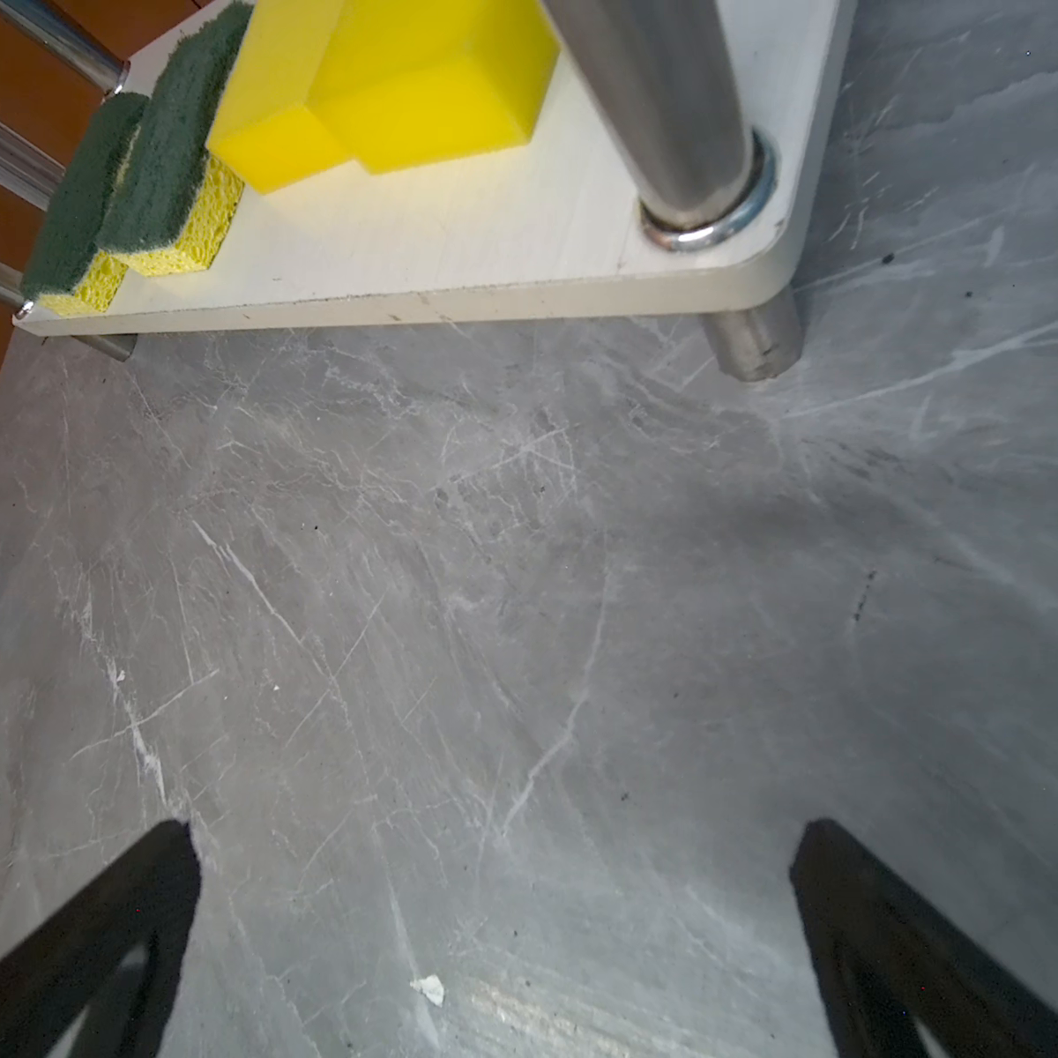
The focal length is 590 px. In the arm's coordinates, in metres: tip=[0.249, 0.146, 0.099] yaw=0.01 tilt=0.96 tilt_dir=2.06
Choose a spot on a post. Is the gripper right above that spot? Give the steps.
Post: pixel (649, 49)
Spot straight below the gripper: (672, 806)
Error right in the image ~ 0.043 m (measured parallel to the ground, though from here the point appears left of the landing spot)
Error up in the image ~ 0.116 m
Image right, in the arm's axes = (cos(yaw), sin(yaw)) = (cos(0.01), sin(0.01)) = (1.000, 0.010)
Image up, in the arm's axes = (-sin(yaw), cos(yaw)) = (-0.010, 1.000)
Move = error right * image right + error up * image up = 0.043 * (1.000, 0.010) + 0.116 * (-0.010, 1.000) = (0.042, 0.116) m
Target = tip + move = (0.249, 0.146) + (0.042, 0.116) = (0.291, 0.262) m
Distance to move = sqrt(0.042**2 + 0.116**2) = 0.123 m
Lined up (within 0.02 m)? 0.123 >= 0.02, so no
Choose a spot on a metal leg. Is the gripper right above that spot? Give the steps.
Metal leg: pixel (755, 336)
Spot straight below the gripper: (672, 806)
Error right in the image ~ 0.043 m
Error up in the image ~ 0.113 m
Image right, in the arm's axes = (cos(yaw), sin(yaw)) = (cos(0.01), sin(0.01)) = (1.000, 0.010)
Image up, in the arm's axes = (-sin(yaw), cos(yaw)) = (-0.010, 1.000)
Move = error right * image right + error up * image up = 0.043 * (1.000, 0.010) + 0.113 * (-0.010, 1.000) = (0.042, 0.113) m
Target = tip + move = (0.249, 0.146) + (0.042, 0.113) = (0.291, 0.259) m
Distance to move = sqrt(0.042**2 + 0.113**2) = 0.121 m
Lined up (within 0.02 m)? 0.121 >= 0.02, so no
